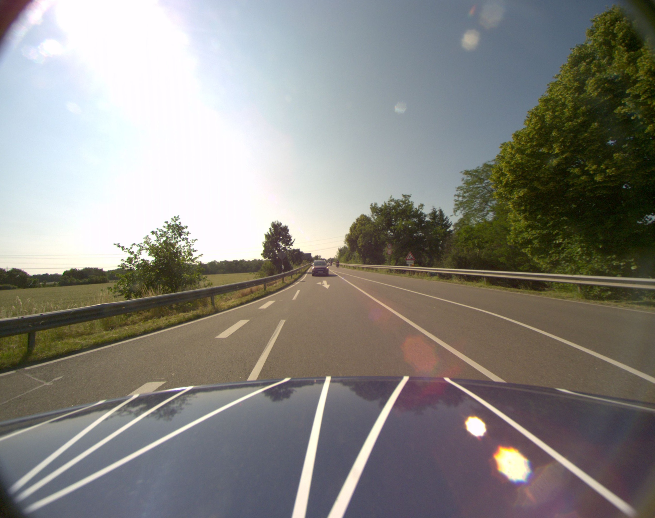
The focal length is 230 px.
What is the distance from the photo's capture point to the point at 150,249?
400 inches

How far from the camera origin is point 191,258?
450 inches

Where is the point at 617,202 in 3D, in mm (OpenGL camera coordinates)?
(11096, 2272, -8842)

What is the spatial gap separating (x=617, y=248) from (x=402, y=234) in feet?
61.5

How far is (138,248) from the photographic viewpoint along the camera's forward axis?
32.8 feet

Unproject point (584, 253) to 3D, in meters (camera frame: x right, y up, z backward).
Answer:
(10.34, 0.31, -9.30)

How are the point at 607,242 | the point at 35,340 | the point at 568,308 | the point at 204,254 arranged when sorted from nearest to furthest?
1. the point at 35,340
2. the point at 568,308
3. the point at 607,242
4. the point at 204,254

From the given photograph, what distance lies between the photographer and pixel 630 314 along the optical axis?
6058mm

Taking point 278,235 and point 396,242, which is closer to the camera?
point 396,242

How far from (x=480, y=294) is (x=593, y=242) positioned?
4.47m

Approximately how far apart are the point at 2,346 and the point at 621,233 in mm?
16856

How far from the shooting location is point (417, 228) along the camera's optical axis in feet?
85.7

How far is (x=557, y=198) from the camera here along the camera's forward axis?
31.3 ft

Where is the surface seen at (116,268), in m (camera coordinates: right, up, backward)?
(-9.48, -0.30, -10.25)

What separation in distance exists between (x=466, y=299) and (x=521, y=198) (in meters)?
4.82

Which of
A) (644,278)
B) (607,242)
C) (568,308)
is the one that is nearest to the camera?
(568,308)

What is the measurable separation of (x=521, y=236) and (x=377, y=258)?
2861cm

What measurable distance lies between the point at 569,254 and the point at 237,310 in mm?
13355

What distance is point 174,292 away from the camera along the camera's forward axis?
10.7m

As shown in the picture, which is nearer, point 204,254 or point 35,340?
point 35,340

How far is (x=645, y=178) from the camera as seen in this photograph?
7.00 metres

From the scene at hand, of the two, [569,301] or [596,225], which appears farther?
[596,225]

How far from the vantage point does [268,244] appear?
31161 millimetres
